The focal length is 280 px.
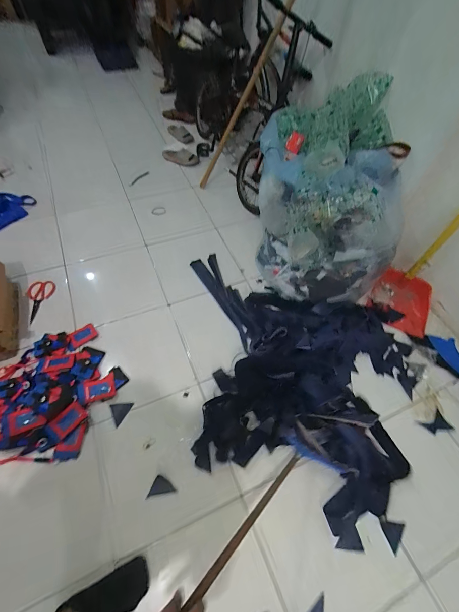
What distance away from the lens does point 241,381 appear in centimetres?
109.0

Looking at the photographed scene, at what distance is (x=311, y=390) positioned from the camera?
1011mm

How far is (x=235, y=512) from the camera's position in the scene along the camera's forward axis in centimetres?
90.4

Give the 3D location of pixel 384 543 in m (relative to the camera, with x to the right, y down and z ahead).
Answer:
(0.475, 0.728, 0.869)

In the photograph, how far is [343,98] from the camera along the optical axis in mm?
1082

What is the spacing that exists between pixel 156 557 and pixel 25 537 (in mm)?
387

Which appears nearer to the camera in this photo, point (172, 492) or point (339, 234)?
point (172, 492)

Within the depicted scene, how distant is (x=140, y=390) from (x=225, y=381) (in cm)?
32.6

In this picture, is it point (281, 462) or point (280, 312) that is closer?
point (281, 462)

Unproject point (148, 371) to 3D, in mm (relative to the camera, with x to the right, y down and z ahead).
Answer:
(-324, 261, 1135)

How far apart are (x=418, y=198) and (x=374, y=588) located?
4.445ft

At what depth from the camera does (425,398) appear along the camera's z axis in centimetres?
112.9

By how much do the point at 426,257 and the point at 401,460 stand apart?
84.3 centimetres

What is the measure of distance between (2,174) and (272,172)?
1474 millimetres

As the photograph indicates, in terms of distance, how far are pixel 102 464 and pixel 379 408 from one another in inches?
40.24

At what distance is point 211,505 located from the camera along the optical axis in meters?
0.906

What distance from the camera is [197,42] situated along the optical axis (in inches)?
68.84

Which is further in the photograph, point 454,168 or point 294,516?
point 454,168

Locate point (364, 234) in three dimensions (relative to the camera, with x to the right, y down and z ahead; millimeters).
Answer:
(506, -267, 1060)

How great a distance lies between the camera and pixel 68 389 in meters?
1.017

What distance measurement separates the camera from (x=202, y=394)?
42.78 inches
